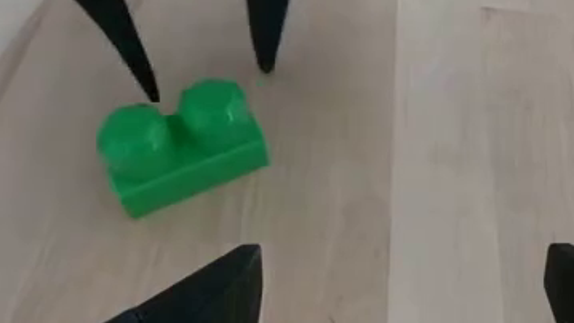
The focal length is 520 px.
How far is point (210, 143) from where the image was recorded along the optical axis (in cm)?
21.4

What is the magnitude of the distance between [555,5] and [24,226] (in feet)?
0.96

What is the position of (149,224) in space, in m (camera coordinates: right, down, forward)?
(-0.055, 0.026, 0.220)

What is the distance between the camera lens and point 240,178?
9.07 inches

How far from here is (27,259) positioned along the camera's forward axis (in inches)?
8.45

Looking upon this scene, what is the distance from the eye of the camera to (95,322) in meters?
0.20

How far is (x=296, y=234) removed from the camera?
0.21 metres

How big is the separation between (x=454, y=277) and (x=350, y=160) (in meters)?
0.07

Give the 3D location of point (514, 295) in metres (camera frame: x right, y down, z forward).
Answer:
(0.091, 0.054, 0.195)

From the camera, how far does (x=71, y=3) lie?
294 mm

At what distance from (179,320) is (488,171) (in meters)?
0.19

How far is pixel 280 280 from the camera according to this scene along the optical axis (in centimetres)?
20.4

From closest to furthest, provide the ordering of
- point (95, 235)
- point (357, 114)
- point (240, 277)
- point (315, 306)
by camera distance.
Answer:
point (240, 277), point (315, 306), point (95, 235), point (357, 114)

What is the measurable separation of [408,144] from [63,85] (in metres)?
0.17

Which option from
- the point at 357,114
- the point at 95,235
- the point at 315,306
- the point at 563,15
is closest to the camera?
the point at 315,306

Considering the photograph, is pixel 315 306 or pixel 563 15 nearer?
pixel 315 306

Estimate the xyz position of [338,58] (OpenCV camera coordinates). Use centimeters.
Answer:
(2.7, -5.3, 26.7)

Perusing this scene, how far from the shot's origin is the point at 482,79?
256 millimetres

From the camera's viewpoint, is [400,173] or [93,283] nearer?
[93,283]

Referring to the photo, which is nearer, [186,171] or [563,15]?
[186,171]

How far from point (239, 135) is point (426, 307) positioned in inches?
3.99

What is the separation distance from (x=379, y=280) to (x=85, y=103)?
6.29 inches

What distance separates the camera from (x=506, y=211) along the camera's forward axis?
0.21 meters
